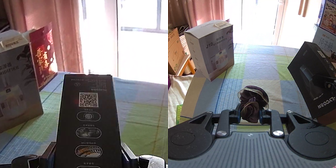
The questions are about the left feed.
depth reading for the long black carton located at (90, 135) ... 5.0 inches
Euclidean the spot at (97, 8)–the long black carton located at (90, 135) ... 59.4 inches
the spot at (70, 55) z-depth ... 60.8 inches
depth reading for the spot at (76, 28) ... 55.5 inches
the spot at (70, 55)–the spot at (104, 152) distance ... 57.2 inches
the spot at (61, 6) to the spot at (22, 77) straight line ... 42.0 inches
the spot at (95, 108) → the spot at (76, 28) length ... 52.2 inches
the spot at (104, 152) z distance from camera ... 4.6 inches
